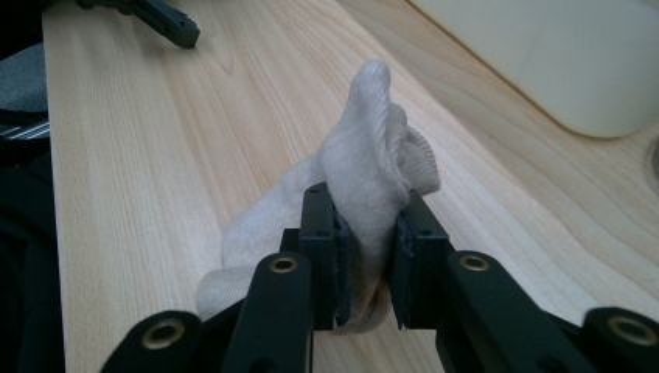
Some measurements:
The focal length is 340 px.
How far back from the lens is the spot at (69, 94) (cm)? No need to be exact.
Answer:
Approx. 24 cm
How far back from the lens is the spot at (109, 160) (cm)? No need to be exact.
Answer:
Approx. 21 cm
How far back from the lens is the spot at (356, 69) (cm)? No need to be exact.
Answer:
Approx. 22 cm
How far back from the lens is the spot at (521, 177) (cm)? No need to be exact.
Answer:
Approx. 17 cm
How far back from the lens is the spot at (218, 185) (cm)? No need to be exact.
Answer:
Approx. 19 cm
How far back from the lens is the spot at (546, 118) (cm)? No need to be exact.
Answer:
Approx. 19 cm
